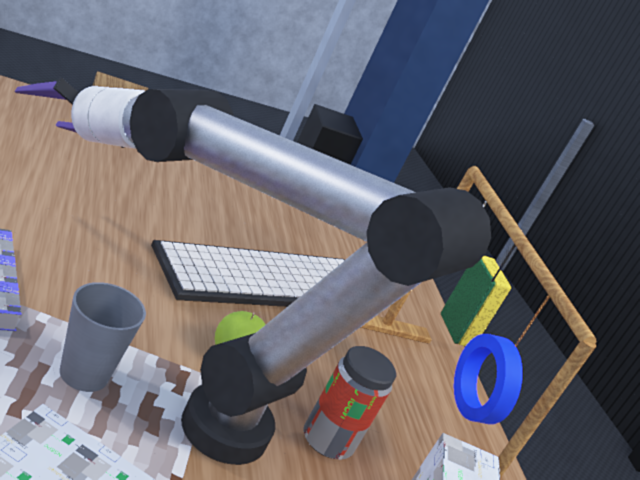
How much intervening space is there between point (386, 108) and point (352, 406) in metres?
1.701

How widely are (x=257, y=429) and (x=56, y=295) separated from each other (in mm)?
326

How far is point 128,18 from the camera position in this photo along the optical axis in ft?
13.583

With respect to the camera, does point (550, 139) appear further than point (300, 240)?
Yes

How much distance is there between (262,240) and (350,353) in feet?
1.527

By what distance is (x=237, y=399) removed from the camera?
936 mm

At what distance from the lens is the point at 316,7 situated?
14.309 feet

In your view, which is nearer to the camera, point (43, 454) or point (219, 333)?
point (43, 454)

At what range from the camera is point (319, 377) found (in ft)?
3.916

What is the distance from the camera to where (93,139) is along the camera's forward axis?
42.55 inches

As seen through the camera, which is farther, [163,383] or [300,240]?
[300,240]

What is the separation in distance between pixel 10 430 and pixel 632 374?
9.256 feet

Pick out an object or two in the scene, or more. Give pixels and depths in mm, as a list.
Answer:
- jar (349, 402): 1015 mm
- cup (96, 341): 936 mm

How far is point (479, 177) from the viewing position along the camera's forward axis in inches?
47.64

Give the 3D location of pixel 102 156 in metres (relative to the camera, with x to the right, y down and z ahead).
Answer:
(-0.373, -0.143, 1.465)

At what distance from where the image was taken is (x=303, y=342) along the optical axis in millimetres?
888

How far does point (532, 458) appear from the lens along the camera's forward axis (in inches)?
112.99

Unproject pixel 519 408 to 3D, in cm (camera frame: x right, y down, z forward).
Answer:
(72.4, 61.1, 309.9)
